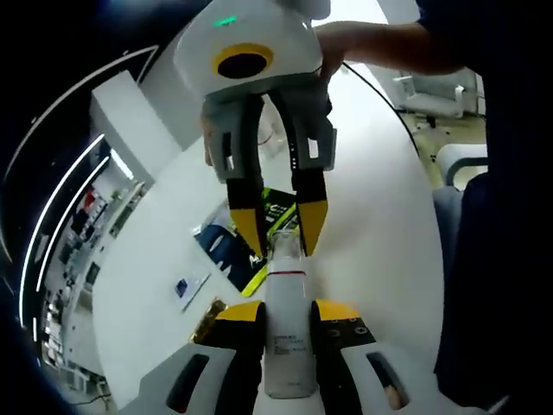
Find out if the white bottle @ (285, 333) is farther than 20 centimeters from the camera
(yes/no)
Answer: No.
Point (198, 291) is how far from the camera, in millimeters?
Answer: 178
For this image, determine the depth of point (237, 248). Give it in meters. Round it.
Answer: 0.19
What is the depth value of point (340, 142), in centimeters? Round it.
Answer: 25
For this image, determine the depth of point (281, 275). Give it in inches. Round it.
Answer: 5
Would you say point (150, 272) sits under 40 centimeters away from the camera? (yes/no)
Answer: Yes.
